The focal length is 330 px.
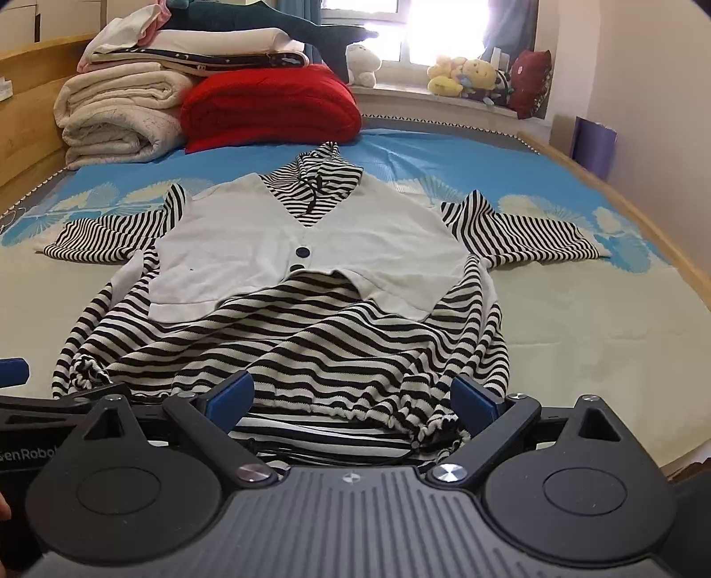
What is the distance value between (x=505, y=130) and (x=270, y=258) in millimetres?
1475

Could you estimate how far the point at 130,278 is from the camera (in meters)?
0.385

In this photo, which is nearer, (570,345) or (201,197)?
(570,345)

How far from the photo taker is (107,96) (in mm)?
743

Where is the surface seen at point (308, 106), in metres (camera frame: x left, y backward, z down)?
(0.146, -0.863, -0.584)

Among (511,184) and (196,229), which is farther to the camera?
(511,184)

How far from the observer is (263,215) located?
0.565 m

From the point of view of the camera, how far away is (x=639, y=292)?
0.458 m

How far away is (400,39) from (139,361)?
223.1 centimetres

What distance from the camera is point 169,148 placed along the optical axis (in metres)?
0.898

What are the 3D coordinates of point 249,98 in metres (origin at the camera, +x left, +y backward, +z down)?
(0.326, -0.832, -0.615)

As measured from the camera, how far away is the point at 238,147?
926 millimetres

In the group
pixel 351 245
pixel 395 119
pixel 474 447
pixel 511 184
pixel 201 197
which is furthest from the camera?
pixel 395 119

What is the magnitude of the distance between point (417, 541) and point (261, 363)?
263mm

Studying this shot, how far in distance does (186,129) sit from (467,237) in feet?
3.070

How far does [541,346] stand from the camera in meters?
0.359

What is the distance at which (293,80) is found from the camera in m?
0.824

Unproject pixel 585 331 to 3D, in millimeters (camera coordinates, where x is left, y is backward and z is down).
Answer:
(-314, -381, 40)

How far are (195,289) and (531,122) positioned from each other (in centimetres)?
171.1

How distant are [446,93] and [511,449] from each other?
161.9cm

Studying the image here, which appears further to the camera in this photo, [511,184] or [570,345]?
[511,184]

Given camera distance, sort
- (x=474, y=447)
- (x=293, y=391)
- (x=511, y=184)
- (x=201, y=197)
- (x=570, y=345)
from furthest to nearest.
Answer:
(x=511, y=184) → (x=201, y=197) → (x=570, y=345) → (x=293, y=391) → (x=474, y=447)

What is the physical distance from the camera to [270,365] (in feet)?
0.942
